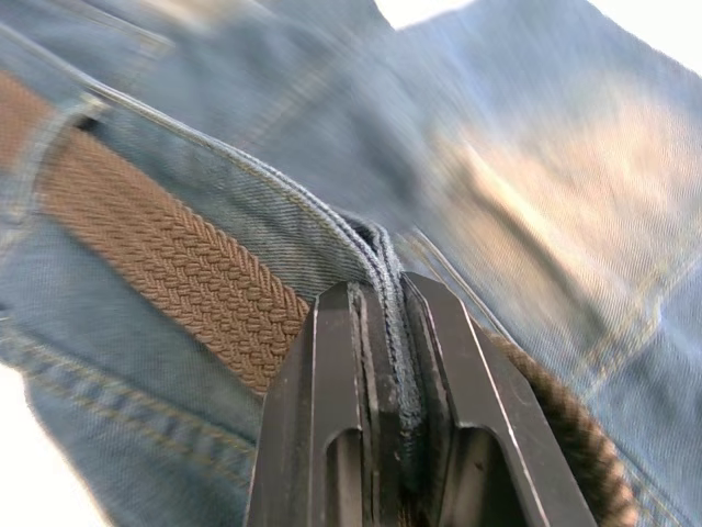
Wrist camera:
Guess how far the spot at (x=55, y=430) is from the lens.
10.5 centimetres
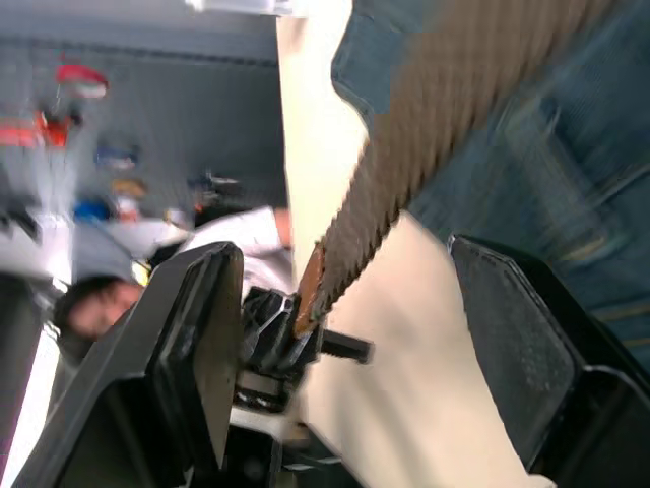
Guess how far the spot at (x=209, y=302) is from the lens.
6.8 centimetres
